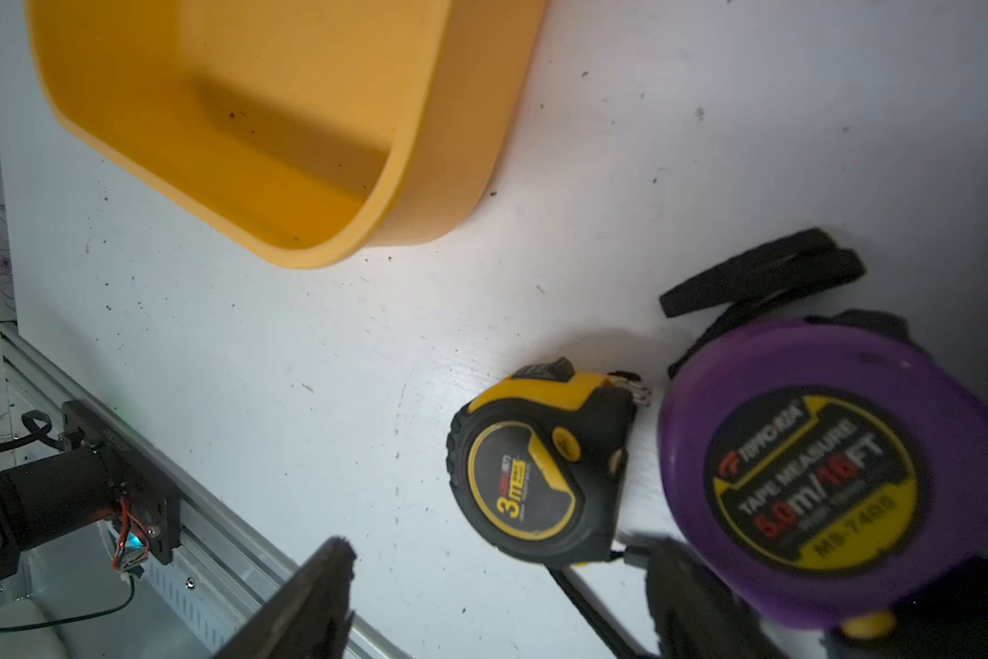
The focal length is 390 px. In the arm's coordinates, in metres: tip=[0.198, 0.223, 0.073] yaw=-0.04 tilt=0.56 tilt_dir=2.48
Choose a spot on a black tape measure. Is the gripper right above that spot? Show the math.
Black tape measure: pixel (536, 439)
Going straight down, the gripper lands at: (537, 500)
Error right in the image ≈ -0.001 m
Error up in the image ≈ 0.018 m
Image right, in the arm's axes = (cos(yaw), sin(yaw)) = (cos(-0.04), sin(-0.04)) = (0.999, -0.040)
Image up, in the arm's axes = (-sin(yaw), cos(yaw)) = (0.040, 0.999)
Move = error right × image right + error up × image up = -0.001 × (0.999, -0.040) + 0.018 × (0.040, 0.999) = (0.000, 0.018) m
Target = tip + move = (0.198, 0.223) + (0.000, 0.018) = (0.198, 0.241) m
Length of the move = √(0.000² + 0.018²) = 0.018 m
Lined up (within 0.02 m)? 0.018 < 0.02, so yes
